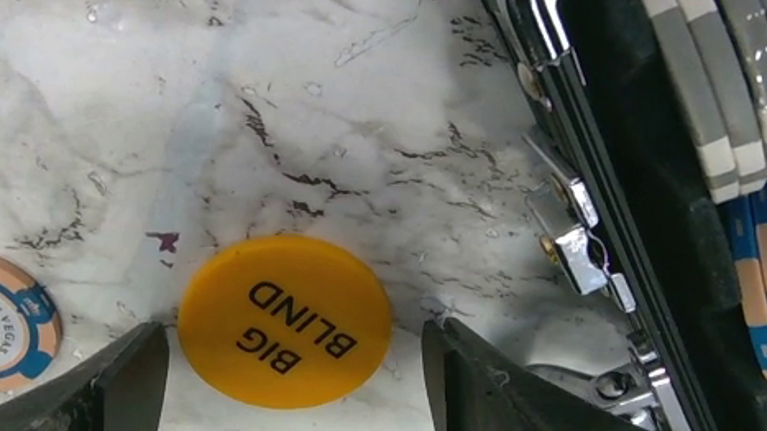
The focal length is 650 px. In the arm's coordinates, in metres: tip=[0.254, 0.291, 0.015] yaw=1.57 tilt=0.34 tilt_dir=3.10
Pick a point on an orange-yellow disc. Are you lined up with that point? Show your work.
Orange-yellow disc: at (283, 316)
Spot straight below the gripper: (301, 332)
Gap right in the picture ≈ -0.003 m
Gap up in the picture ≈ 0.006 m
Picture right, in the arm's axes = (cos(yaw), sin(yaw)) = (cos(1.57), sin(1.57)) = (0.001, 1.000)
Picture up, in the arm's axes = (-sin(yaw), cos(yaw)) = (-1.000, 0.001)
Move = gap right × picture right + gap up × picture up = -0.003 × (0.001, 1.000) + 0.006 × (-1.000, 0.001) = (-0.006, -0.003) m
Goal = tip + move = (0.254, 0.291) + (-0.006, -0.003) = (0.248, 0.288) m
Distance to move = √((-0.006)² + (-0.003)²) = 0.007 m
Lined up (within 0.02 m)? 0.007 < 0.02, so yes
